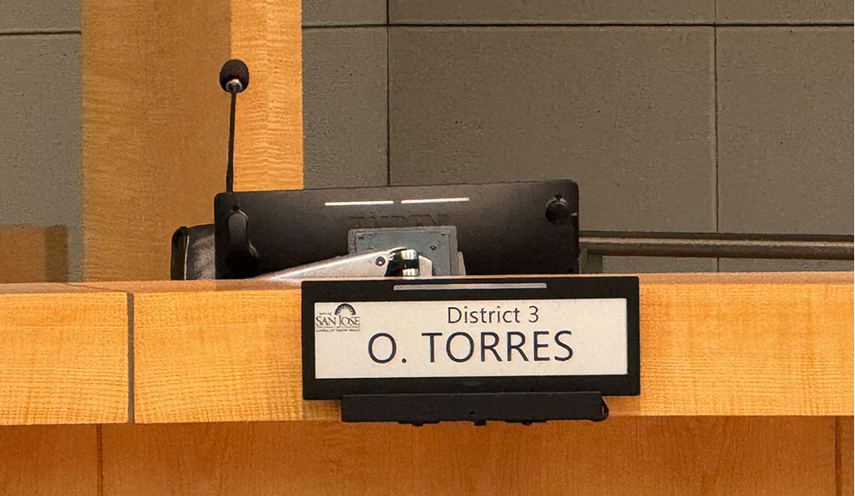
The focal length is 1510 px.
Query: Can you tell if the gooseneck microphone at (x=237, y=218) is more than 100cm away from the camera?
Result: Yes.
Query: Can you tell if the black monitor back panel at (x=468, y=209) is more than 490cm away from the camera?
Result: No.
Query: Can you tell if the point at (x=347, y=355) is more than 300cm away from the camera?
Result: No.
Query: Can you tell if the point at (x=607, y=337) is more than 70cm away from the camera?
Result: Yes.
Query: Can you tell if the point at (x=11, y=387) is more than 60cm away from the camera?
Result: Yes.
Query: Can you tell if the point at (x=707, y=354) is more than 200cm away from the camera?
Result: No.
